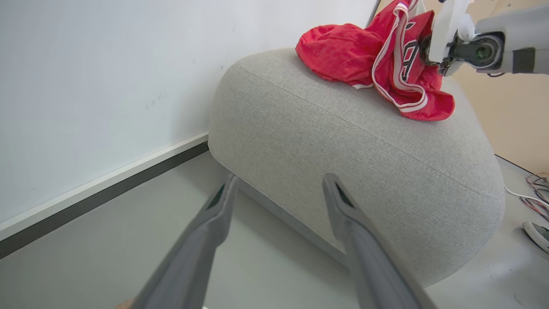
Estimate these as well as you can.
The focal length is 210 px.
Where in the image do you see the seat, and how far from the camera (in centimetres)?
<343, 141>, 32.7 centimeters
Where in the image can you see the clothing?
<339, 51>
At what distance from the camera does pixel <451, 189> appear (centimetres)?
About 28.1 centimeters from the camera.
Distance from pixel <303, 50> to pixel <55, 286> (centimetres)?
Around 59.1 centimeters.
